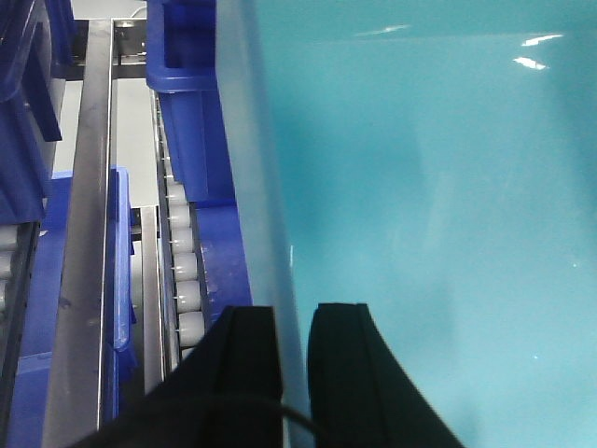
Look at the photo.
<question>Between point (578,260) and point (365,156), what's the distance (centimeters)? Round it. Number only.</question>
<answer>11</answer>
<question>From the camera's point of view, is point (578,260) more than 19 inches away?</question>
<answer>No.</answer>
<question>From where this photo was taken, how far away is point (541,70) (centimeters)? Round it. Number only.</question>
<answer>23</answer>
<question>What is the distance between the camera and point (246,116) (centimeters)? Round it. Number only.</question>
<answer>14</answer>
